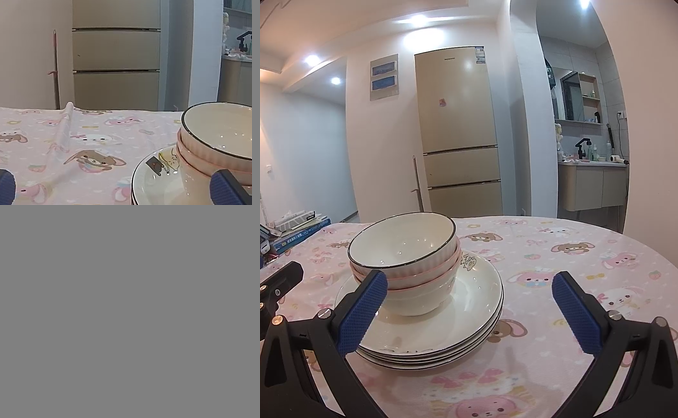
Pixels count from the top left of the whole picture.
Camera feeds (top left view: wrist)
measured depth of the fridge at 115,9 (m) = 1.28
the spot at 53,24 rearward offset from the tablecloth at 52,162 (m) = 1.34
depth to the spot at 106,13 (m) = 1.27
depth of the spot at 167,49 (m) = 1.93
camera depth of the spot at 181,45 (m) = 1.66
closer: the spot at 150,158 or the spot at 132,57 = spot at 150,158
